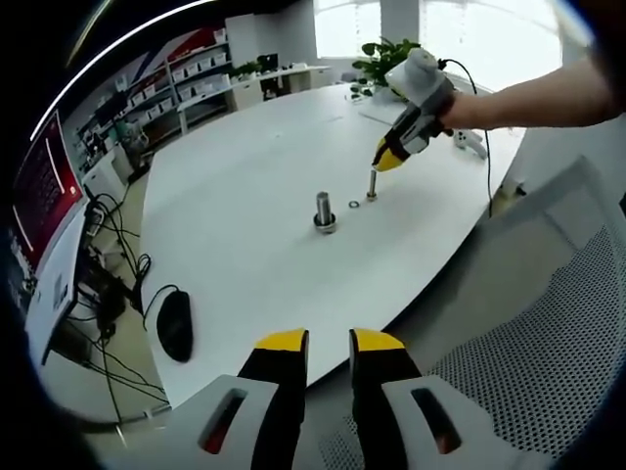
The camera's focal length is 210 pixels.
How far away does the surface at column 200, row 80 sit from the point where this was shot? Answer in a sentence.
I'd estimate 337.1 centimeters.
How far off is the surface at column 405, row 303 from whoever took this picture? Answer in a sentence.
It's roughly 25.5 centimeters from the lens.
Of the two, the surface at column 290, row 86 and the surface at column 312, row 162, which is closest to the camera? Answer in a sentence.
The closer one is the surface at column 312, row 162.
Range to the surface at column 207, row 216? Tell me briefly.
Roughly 38.8 centimeters.
